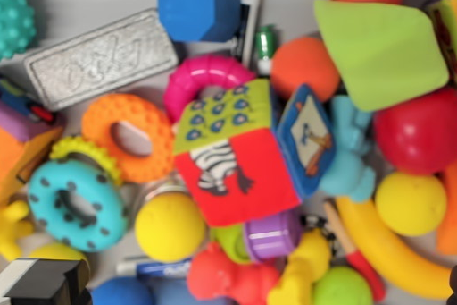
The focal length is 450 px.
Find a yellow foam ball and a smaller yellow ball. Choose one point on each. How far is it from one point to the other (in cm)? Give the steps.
Yellow foam ball: at (169, 225), depth ~ 39.1 cm
Smaller yellow ball: at (411, 202), depth ~ 40.6 cm
Difference across the image ~ 21.5 cm
Depth difference = 40.6 - 39.1 = 1.5 cm
Straight-line distance = sqrt(difference across the image**2 + depth difference**2) = sqrt(21.5**2 + 1.5**2) = 21.6 cm
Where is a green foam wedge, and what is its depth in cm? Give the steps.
Pixel: (385, 51)
Opposite edges: (366, 2), (402, 102)
Size in pixels = sqrt((402 - 366)**2 + (102 - 2)**2) = 106 px
True size ~ 8.3 cm
Distance = focal length * true size / size in pixels = 450 * 8.3 / 106 = 35.2 cm
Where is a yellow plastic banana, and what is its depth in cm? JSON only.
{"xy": [389, 251], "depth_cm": 43.3}
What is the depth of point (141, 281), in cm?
45.4
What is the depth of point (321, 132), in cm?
36.8
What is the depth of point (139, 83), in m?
0.42
